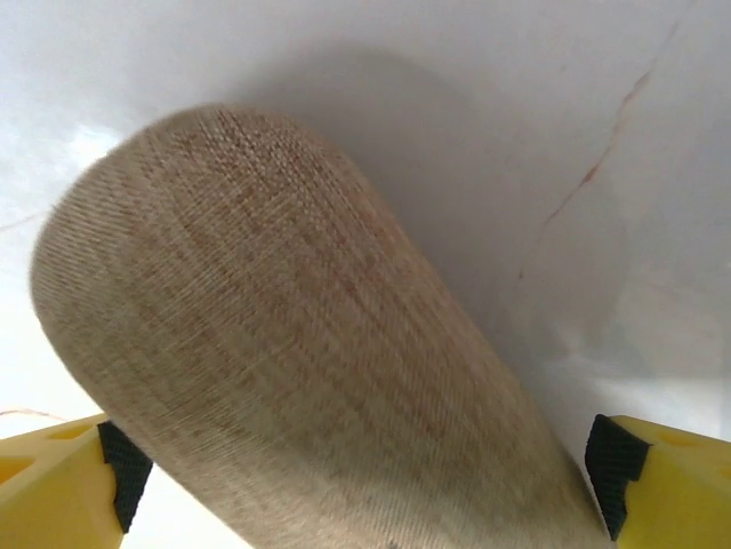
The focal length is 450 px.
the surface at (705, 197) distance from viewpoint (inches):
3.2
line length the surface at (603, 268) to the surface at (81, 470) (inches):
4.0
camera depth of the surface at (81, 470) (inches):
2.9
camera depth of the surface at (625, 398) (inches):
4.1
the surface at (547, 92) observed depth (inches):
3.0
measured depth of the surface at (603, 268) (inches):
3.5
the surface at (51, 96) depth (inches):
3.2
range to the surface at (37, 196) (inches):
3.6
